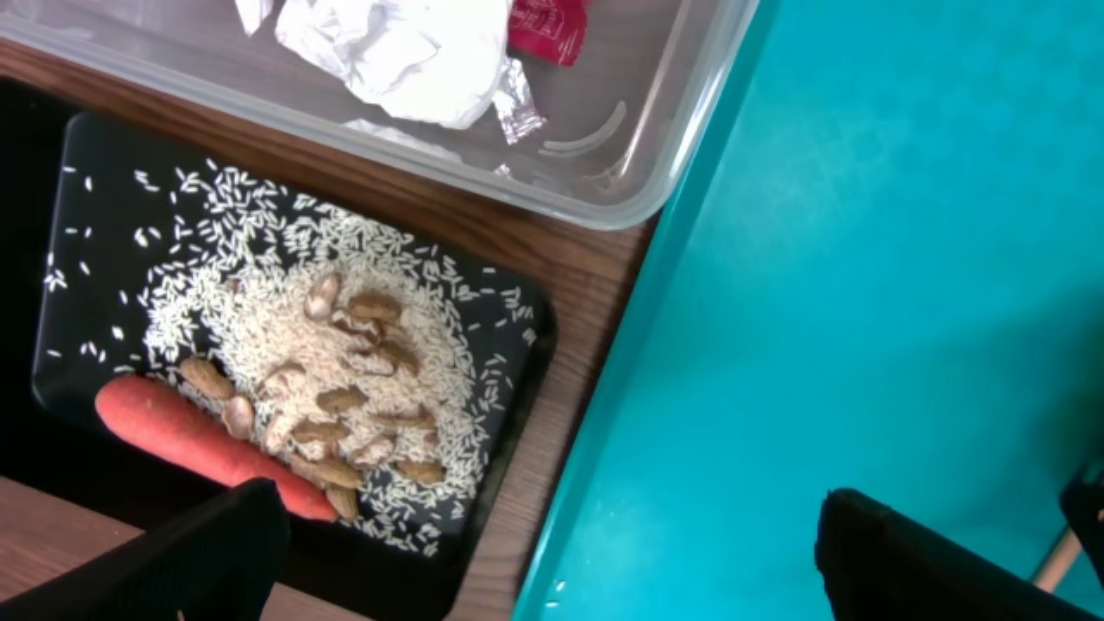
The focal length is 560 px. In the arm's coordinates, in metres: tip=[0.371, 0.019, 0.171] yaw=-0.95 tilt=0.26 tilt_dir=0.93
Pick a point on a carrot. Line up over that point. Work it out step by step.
Carrot: at (147, 414)
Where the gripper would land: (583, 307)
Offset right in the image: about -0.216 m
Offset up in the image: about -0.057 m
Image right, in the arm's axes = (cos(yaw), sin(yaw)) = (cos(-0.95), sin(-0.95)) = (0.582, -0.813)
Image up, in the arm's axes = (-sin(yaw), cos(yaw)) = (0.813, 0.582)
Move = offset right * image right + offset up * image up = -0.216 * (0.582, -0.813) + (-0.057) * (0.813, 0.582) = (-0.172, 0.142) m
Goal = tip + move = (0.371, 0.019) + (-0.172, 0.142) = (0.199, 0.161) m
Distance to move = sqrt((-0.172)^2 + 0.142^2) = 0.223 m
Lined up before the move (within 0.02 m)? 0.223 >= 0.02, so no
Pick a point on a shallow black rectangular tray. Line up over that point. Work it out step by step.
Shallow black rectangular tray: at (62, 456)
Where the gripper would land: (583, 307)
Offset right in the image: about -0.278 m
Offset up in the image: about -0.086 m
Image right, in the arm's axes = (cos(yaw), sin(yaw)) = (cos(-0.95), sin(-0.95)) = (0.582, -0.813)
Image up, in the arm's axes = (-sin(yaw), cos(yaw)) = (0.813, 0.582)
Move = offset right * image right + offset up * image up = -0.278 * (0.582, -0.813) + (-0.086) * (0.813, 0.582) = (-0.232, 0.176) m
Goal = tip + move = (0.371, 0.019) + (-0.232, 0.176) = (0.139, 0.195) m
Distance to move = sqrt((-0.232)^2 + 0.176^2) = 0.291 m
Lined up before the move (within 0.02 m)? 0.291 >= 0.02, so no
